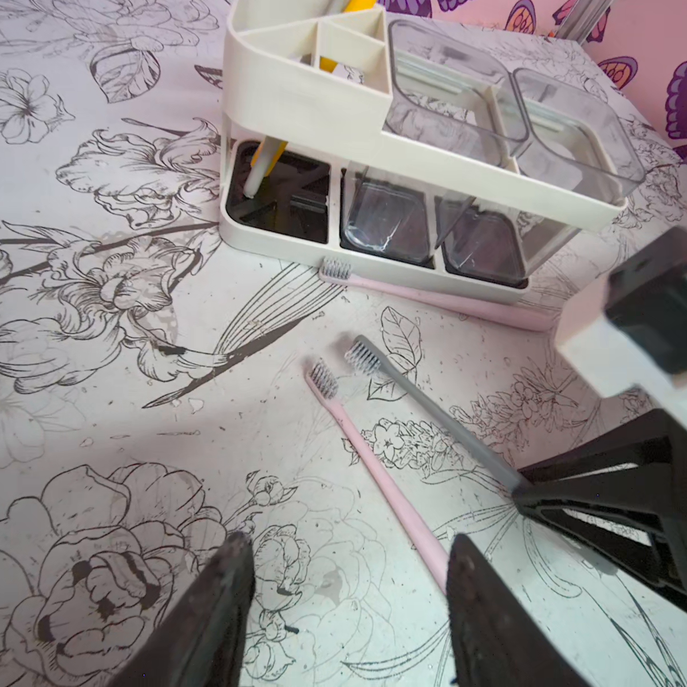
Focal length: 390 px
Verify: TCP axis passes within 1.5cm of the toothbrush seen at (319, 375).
no
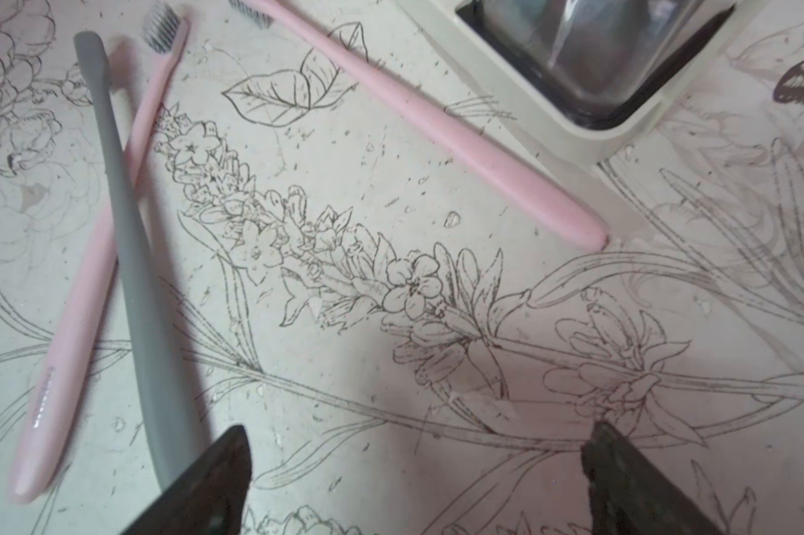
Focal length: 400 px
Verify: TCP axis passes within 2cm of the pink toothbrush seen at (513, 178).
no
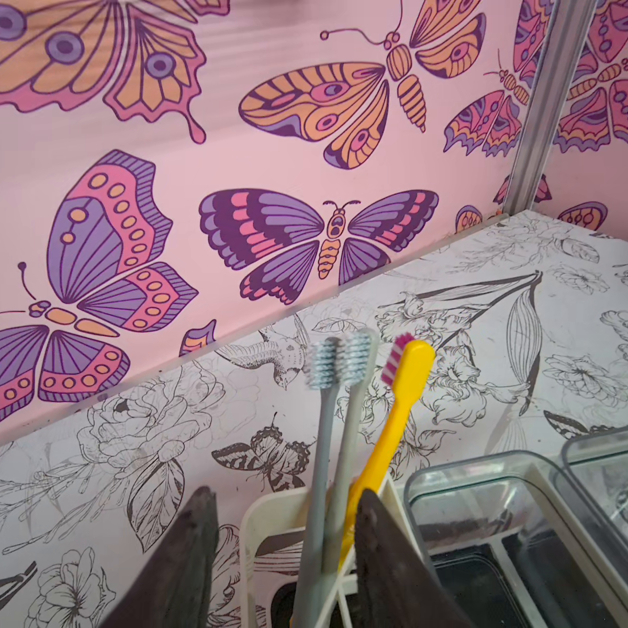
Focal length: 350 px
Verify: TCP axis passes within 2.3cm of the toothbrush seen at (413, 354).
no
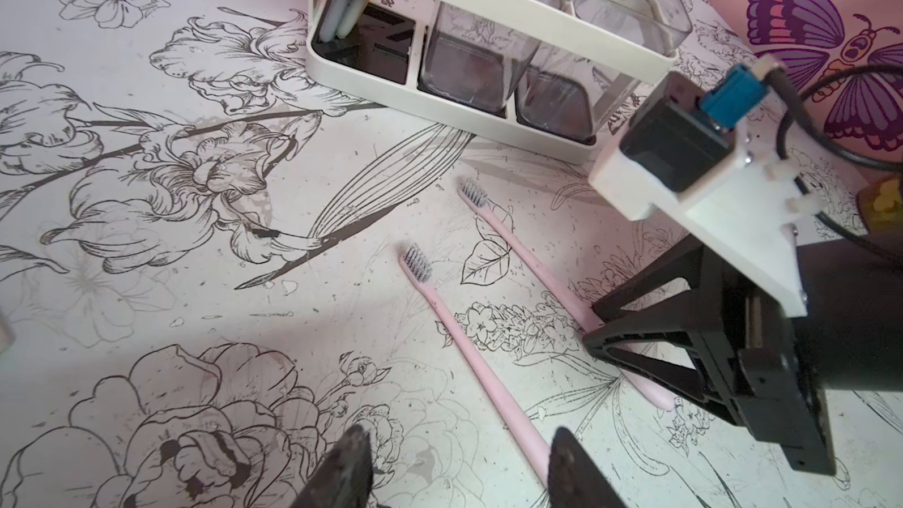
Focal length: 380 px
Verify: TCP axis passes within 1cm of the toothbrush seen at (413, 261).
no
